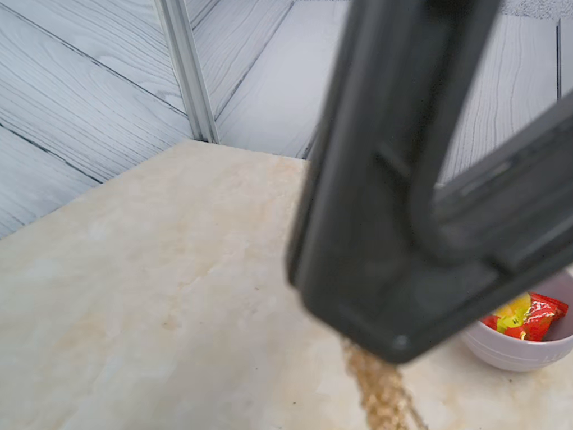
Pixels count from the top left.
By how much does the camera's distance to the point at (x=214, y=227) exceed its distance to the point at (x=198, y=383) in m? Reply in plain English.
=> It's 0.179 m farther away.
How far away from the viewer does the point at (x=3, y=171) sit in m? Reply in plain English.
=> About 0.537 m.
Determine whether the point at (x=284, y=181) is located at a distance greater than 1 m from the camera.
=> no
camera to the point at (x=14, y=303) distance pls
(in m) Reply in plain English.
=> It's about 0.427 m away.
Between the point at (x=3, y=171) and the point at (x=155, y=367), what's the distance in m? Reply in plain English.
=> roughly 0.327 m
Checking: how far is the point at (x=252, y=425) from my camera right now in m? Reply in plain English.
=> The camera is 0.279 m from the point at (x=252, y=425).
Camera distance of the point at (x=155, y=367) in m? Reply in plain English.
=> Roughly 0.338 m.
